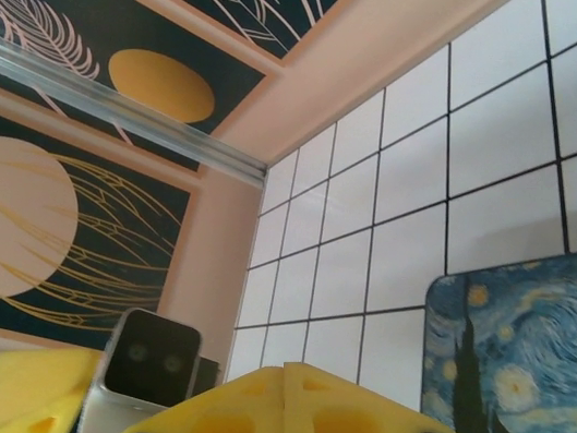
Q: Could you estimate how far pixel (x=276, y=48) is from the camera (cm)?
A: 59.2 centimetres, roughly.
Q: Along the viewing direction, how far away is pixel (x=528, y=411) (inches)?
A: The camera is 8.3 inches from pixel (x=528, y=411).
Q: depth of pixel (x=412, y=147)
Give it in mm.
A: It's 476 millimetres away.
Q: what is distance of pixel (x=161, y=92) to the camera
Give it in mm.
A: Approximately 718 millimetres.
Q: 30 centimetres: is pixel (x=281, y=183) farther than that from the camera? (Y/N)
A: Y.
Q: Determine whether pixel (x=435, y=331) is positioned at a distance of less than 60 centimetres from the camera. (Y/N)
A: Y.
